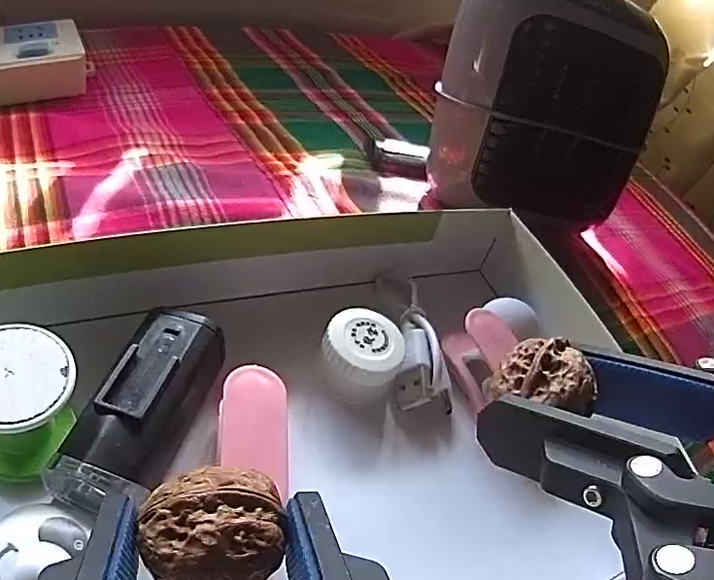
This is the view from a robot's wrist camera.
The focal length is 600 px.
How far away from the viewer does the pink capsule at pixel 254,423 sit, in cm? 15.0 cm
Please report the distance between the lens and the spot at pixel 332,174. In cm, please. 29.5 cm
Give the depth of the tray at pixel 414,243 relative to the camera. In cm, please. 23.3 cm
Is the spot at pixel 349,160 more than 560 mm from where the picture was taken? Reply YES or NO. NO
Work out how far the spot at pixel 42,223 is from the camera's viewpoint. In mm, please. 217 mm
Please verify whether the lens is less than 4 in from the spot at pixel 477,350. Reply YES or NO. NO
